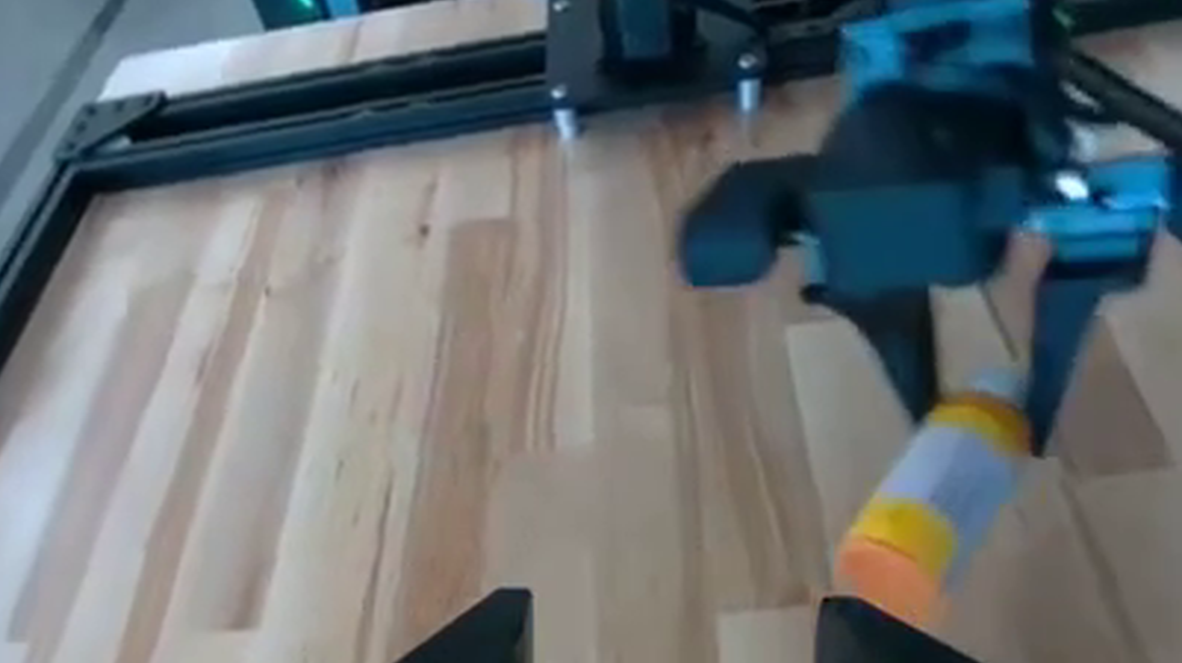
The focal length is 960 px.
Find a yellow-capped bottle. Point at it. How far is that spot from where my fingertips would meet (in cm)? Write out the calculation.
Where the fingertips would meet: pixel (693, 642), depth ~ 11.0 cm
Yellow-capped bottle: pixel (915, 537), depth ~ 27.5 cm
Forward = object depth - fingertip depth = 27.5 - 11.0 = 16.5 cm
Right of the fingertips ~ 7.9 cm
Down from the fingertips ~ -0.1 cm
Total distance = sqrt(forward**2 + right**2 + down**2) = sqrt(16.5**2 + 7.9**2 + (-0.1)**2) = 18.3 cm
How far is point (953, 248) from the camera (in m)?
0.234
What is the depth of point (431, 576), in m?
0.379
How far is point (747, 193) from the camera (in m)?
0.320
